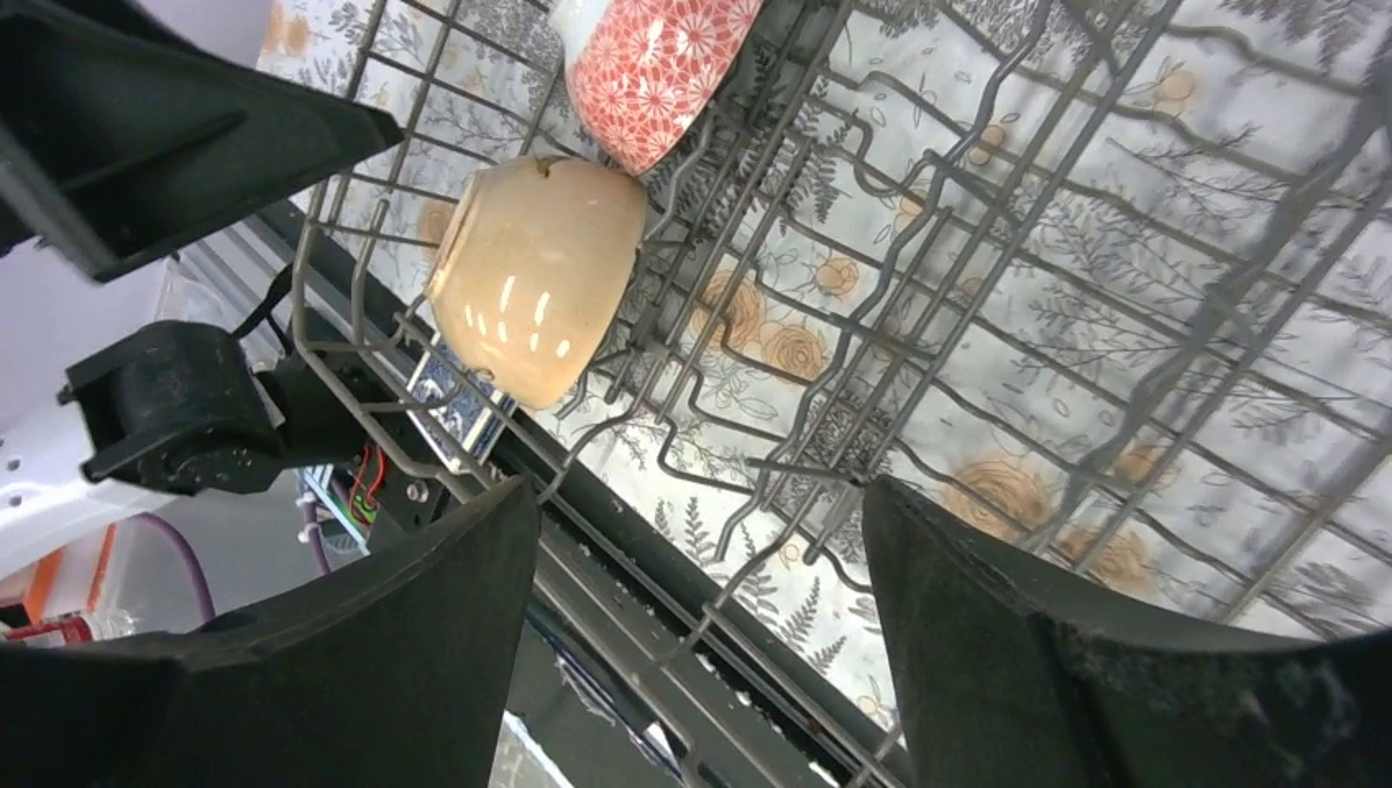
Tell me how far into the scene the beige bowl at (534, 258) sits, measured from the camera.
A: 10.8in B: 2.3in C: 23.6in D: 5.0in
A
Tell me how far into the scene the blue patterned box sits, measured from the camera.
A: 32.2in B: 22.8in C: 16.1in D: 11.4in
C
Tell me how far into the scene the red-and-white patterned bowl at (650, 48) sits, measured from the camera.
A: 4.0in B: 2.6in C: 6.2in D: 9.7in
D
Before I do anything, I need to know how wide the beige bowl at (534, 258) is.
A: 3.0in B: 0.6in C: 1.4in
A
